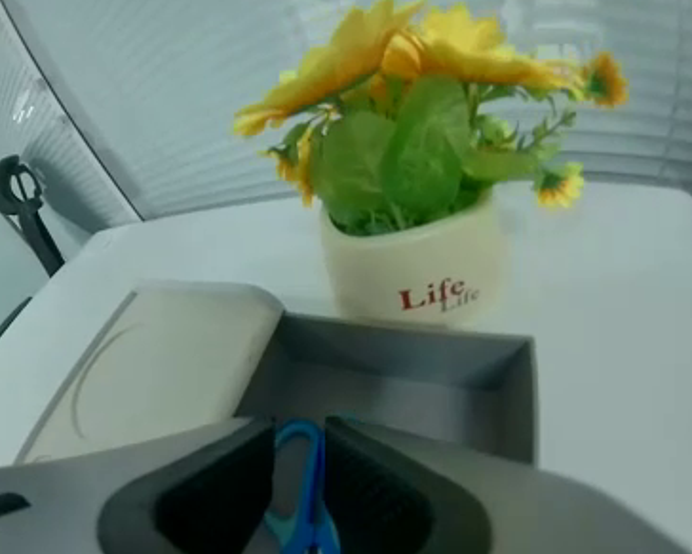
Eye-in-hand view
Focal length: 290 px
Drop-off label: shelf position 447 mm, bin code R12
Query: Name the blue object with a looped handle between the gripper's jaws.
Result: A pair of scissors
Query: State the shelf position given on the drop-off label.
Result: 447 mm
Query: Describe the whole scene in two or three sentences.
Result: A gripper is holding a pair of blue scissors over a grey open box on a white table. Behind the box is a cream pot of artificial-looking yellow flowers with green leaves, and a pale lid-like object lies to the left of the box. White blinds form the background.
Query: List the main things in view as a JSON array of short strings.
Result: ["yellow flowers", "cream flower pot", "grey open box", "pale lid-like object", "blue scissors", "black gripper fingers", "white table", "window blinds"]
Query: Along the viewing direction, how far away is the spot at <242, 372> in meters?
Result: 0.114
